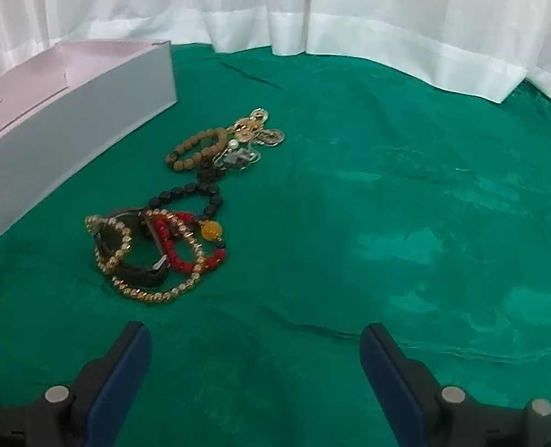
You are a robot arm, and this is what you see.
Based on this photo, what's the distance between pixel (x=232, y=36) and pixel (x=139, y=269)?
[A] 0.96 metres
[B] 0.54 metres
B
Looking at this photo, what's the depth of pixel (x=139, y=269)?
[A] 0.49 metres
[B] 0.23 metres
[C] 0.34 metres
B
Seen from the camera, which is farther off, pixel (x=185, y=150) or pixel (x=232, y=36)?
[A] pixel (x=185, y=150)
[B] pixel (x=232, y=36)
B
Distance between pixel (x=428, y=30) and pixel (x=342, y=394) please
[A] 0.42 metres
[B] 0.84 metres
[C] 1.19 metres
[D] 0.59 metres
D
Could you figure out which of pixel (x=342, y=394) and pixel (x=428, y=30) is farther away?
[A] pixel (x=342, y=394)
[B] pixel (x=428, y=30)
B
How far is pixel (x=270, y=138) from me, looking through this camera?
[A] 0.22 metres
[B] 0.38 metres
B
Report the depth value at pixel (x=356, y=249).
[A] 0.27 metres
[B] 0.14 metres
A
